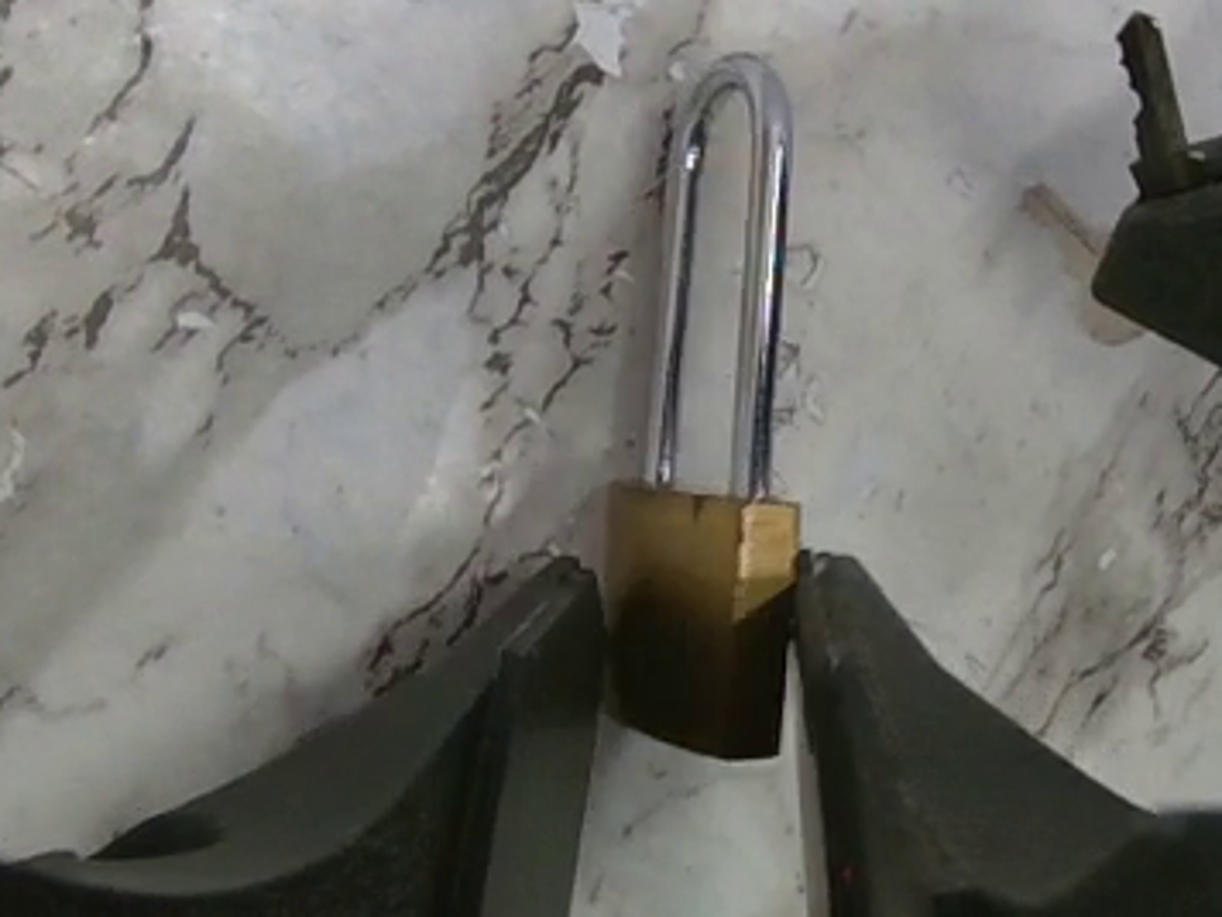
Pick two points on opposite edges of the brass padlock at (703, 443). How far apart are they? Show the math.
True size ≈ 7.8 cm
Edge pixels: (703, 77), (703, 750)
Size in pixels = 750 − 77 = 673 px
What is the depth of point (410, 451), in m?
0.14
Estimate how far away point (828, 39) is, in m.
0.17
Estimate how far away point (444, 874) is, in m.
0.07
